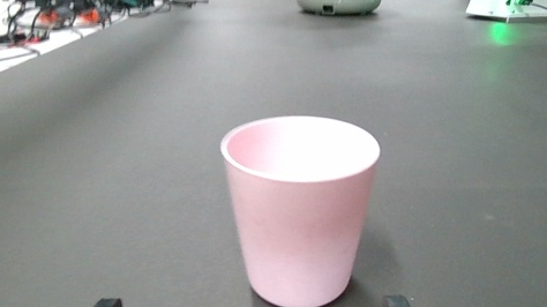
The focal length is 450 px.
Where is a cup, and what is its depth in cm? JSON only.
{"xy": [299, 210], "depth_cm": 19.2}
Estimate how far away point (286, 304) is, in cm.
22.5
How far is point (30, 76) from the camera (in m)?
0.656
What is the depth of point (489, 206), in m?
0.317
